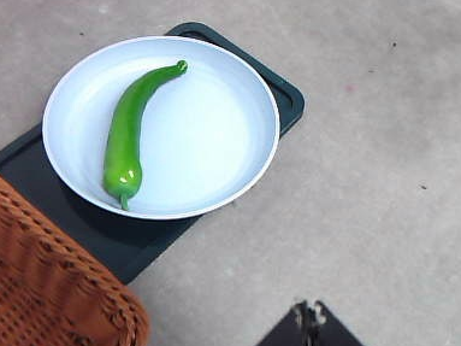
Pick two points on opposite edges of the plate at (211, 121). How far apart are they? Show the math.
Actual size ≈ 19.9 cm
Edge pixels: (42, 127), (278, 127)
Size in the image = 278 - 42 = 236 px
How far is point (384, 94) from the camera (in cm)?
57.7
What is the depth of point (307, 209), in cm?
49.5
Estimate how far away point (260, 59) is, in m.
0.574
